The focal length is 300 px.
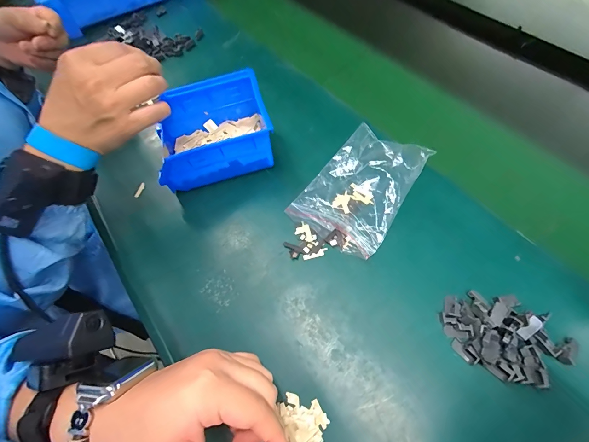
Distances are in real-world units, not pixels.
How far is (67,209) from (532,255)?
459 millimetres

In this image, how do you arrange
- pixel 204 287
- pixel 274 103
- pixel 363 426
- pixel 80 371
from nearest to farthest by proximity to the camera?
1. pixel 80 371
2. pixel 363 426
3. pixel 204 287
4. pixel 274 103

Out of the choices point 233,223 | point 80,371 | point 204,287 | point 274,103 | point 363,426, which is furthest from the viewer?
point 274,103

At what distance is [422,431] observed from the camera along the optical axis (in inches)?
9.24

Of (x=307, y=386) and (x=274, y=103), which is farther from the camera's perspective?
(x=274, y=103)

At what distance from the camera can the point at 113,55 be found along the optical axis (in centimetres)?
25.9

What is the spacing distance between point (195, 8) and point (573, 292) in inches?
30.07

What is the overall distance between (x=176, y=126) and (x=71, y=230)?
0.574ft

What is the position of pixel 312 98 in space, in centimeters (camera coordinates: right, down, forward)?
(2.6, -18.1, 43.5)

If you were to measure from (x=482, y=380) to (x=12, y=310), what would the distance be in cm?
42.7

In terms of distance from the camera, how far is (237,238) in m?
0.338

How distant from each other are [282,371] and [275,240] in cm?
13.1

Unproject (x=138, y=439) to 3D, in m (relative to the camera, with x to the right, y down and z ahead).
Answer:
(-0.087, 0.121, 0.164)

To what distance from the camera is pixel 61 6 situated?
0.497m

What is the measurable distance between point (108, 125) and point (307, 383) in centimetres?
28.6

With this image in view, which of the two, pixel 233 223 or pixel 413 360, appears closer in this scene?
pixel 413 360

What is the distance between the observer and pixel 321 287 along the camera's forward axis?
0.968 ft

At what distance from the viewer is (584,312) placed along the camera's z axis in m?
0.263

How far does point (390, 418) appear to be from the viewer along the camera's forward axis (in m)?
0.240

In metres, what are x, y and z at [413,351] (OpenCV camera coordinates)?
(0.106, 0.116, 0.262)

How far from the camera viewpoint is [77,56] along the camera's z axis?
24.9 cm

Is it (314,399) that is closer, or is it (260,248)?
(314,399)

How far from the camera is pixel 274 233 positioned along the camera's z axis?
334 mm
